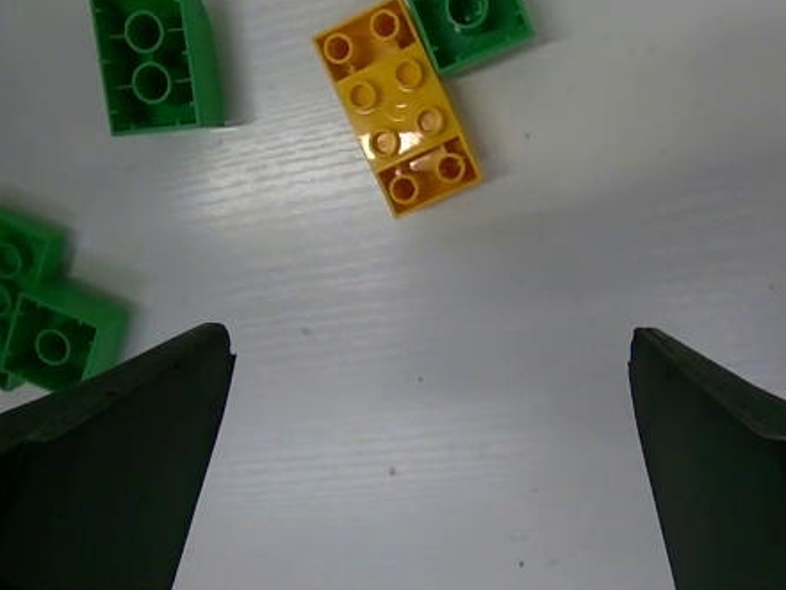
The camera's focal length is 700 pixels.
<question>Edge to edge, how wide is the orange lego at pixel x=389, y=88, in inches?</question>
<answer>1.2 inches</answer>
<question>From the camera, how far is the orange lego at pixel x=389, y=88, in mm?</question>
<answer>219 millimetres</answer>
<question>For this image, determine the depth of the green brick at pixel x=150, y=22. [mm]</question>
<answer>226 millimetres</answer>
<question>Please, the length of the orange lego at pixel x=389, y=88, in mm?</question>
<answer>62 millimetres</answer>
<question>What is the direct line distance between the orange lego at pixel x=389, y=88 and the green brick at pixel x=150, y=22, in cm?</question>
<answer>8.2 centimetres</answer>
